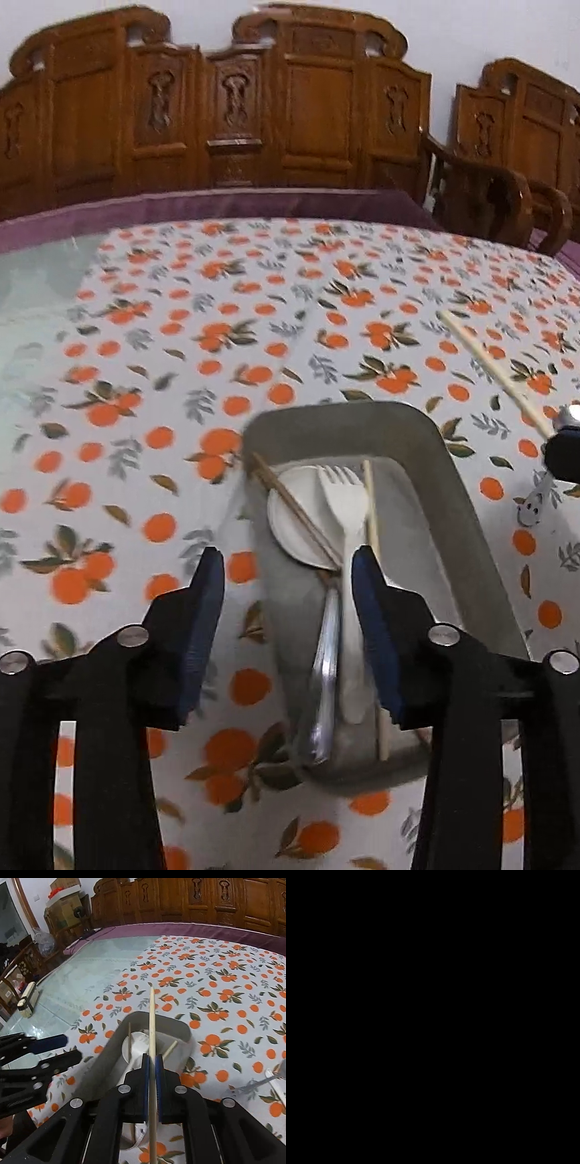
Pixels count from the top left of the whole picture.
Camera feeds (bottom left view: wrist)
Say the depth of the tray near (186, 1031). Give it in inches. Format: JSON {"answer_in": 9.2}
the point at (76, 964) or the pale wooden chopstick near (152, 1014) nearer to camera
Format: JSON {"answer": "pale wooden chopstick near (152, 1014)"}
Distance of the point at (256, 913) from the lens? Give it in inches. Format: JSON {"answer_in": 25.7}
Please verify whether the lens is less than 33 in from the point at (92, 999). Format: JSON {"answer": true}
